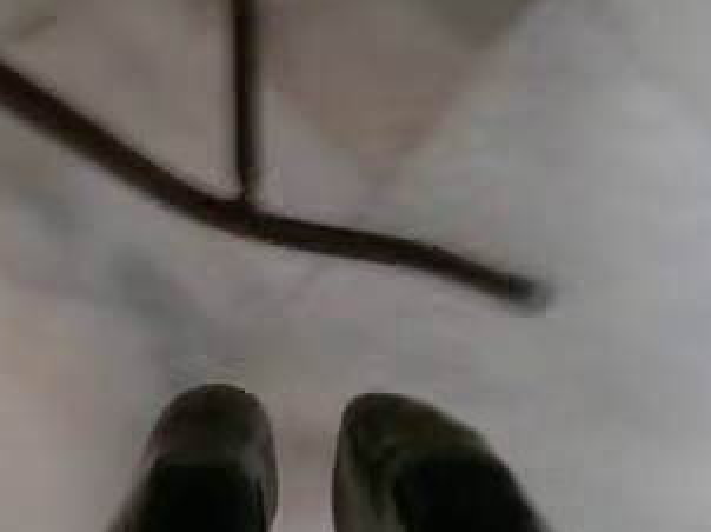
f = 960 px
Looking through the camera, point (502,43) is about 85.3 centimeters away.
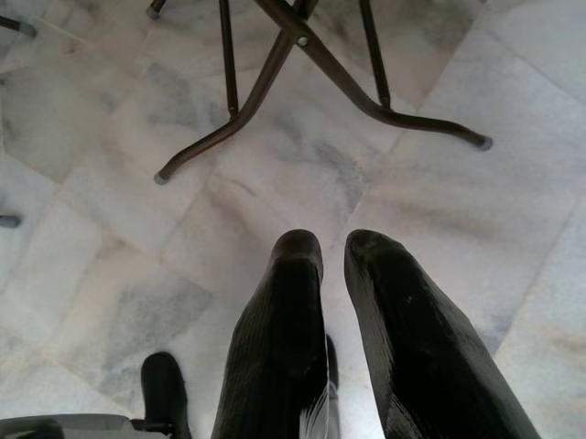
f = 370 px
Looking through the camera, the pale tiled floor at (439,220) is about 67.1 centimeters away.
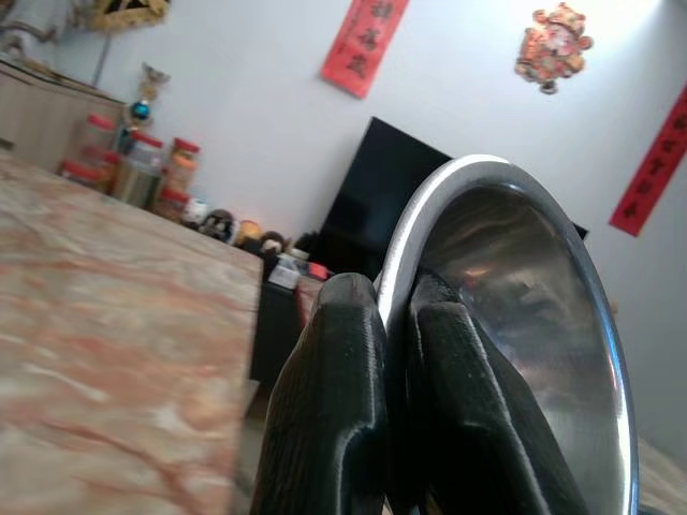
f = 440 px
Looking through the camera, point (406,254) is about 8.8 centimeters away.
